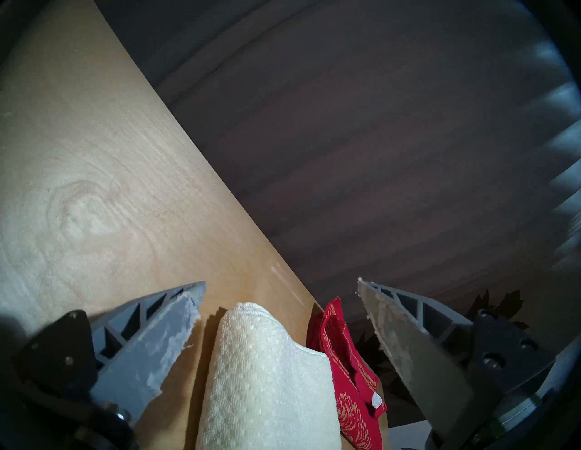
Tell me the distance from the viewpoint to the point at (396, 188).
about 856 millimetres
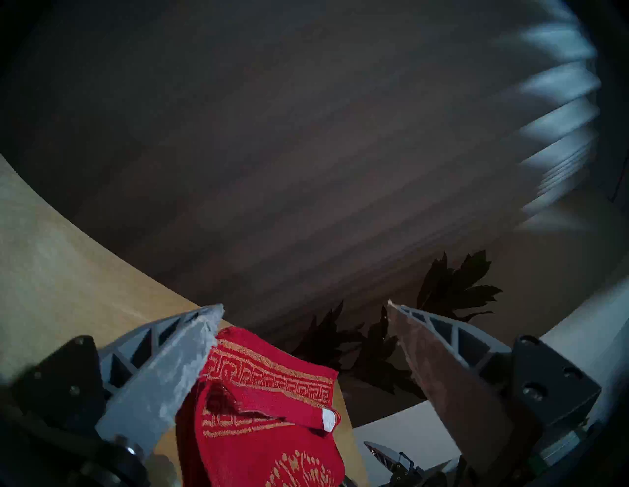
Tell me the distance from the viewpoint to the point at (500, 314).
about 1200 millimetres
